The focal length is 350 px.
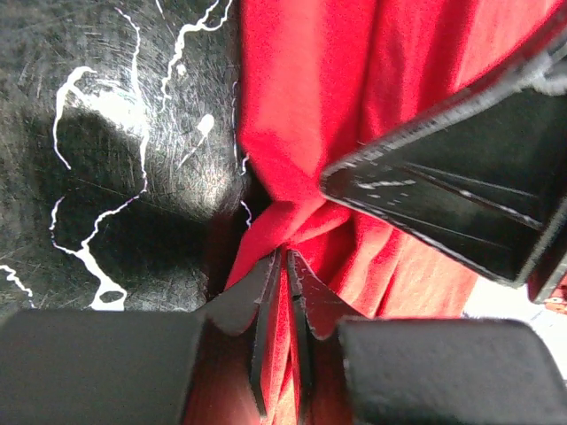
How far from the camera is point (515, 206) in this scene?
0.340ft

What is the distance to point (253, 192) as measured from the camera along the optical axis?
0.445 ft

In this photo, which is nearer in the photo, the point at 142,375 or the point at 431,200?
the point at 142,375

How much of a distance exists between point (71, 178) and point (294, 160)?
0.076 metres

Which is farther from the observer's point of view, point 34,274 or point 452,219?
point 452,219

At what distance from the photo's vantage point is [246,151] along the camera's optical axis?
0.127 m

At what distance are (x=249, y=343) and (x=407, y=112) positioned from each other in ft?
0.455

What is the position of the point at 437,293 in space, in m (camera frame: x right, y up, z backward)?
(0.121, -0.062, -0.273)

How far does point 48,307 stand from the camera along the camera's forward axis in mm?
104

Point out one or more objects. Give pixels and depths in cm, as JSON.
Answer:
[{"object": "red cloth", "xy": [292, 133], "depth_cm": 13.2}]

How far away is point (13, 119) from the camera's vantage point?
0.085m

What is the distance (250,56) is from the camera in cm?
11.4

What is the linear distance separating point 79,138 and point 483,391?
0.105 metres

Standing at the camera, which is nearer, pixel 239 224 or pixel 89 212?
pixel 89 212

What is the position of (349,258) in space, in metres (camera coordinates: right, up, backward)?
(0.032, -0.022, -0.173)

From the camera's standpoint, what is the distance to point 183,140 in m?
0.112

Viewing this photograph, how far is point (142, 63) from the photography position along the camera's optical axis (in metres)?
0.097
